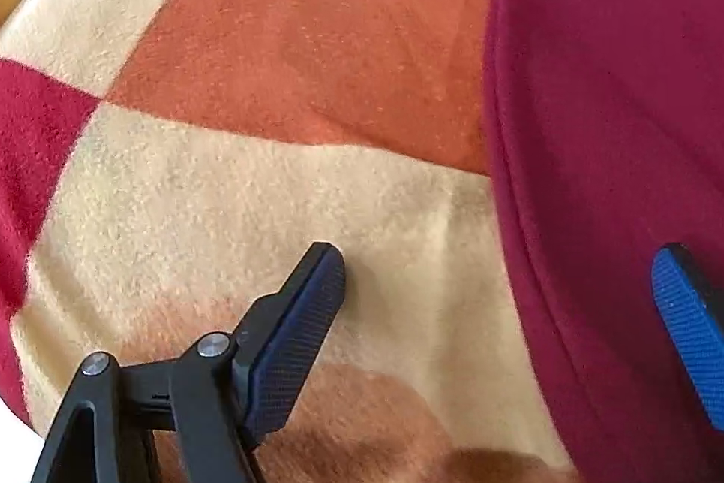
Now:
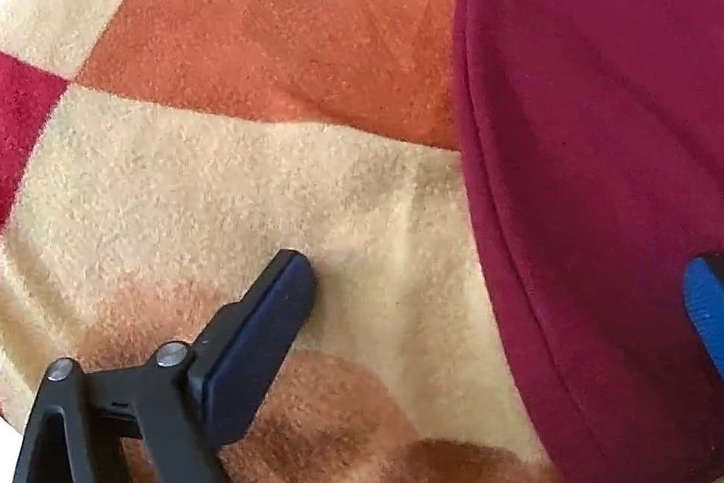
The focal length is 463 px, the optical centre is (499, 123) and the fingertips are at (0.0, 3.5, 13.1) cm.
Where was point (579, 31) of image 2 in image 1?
[602, 59]
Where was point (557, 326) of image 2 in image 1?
[578, 340]
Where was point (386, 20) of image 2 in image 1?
[418, 47]
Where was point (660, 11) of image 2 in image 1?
[675, 34]
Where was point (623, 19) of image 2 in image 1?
[642, 45]
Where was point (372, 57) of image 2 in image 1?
[406, 83]
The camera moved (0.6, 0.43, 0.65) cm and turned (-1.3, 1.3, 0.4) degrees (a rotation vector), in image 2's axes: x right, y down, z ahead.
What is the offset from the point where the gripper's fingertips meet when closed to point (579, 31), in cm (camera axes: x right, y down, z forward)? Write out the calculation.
Same point in image 1: (602, 59)
Lens distortion: small
Without the rotation = (602, 59) rotated by (1.3, -1.3, -0.4) degrees = (591, 48)
Parallax in y = 48 - 31 = 17 px
Pixels from centre = 48 - 123 = -75 px
Depth = (focal length × move down - pixels from centre × move ahead) / parallax = (463 × 0.43 - (-75) × 0.65) / 17 = (199.09 - (-48.75)) / 17 = 247.84 / 17 = 14.6 cm
Right of the camera = (x - centre x) × depth / focal length = (579 - 499) × 14.6 / 463 = 2.5 cm
Down from the camera = (y - centre y) × depth / focal length = (31 - 123) × 14.6 / 463 = -2.9 cm
Offset = (right, down, depth) - fingertips = (2.5, -2.9, 14.6) - (0.0, 3.5, 13.1) = (2.5, -6.4, 1.5) cm
Between the fingers? no
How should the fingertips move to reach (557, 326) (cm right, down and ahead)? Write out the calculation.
Same point in image 1: (578, 340)
Lens distortion: too large to triangulate
Depth ≈ 10.1 cm
Right of the camera ≈ 1.4 cm
Down from the camera ≈ 4.8 cm
Offset = (right, down, depth) - fingertips = (1.4, 4.8, 10.1) - (0.0, 3.5, 13.1) = (1.4, 1.3, -3.0) cm
Between the fingers? maybe
